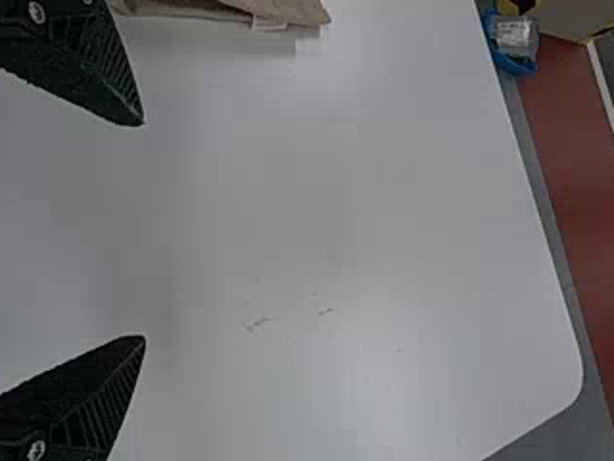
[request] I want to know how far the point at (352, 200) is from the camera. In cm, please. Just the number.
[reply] 30.6
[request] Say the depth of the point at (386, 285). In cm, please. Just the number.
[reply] 30.4
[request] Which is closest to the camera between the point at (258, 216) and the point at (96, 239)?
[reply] point at (96, 239)
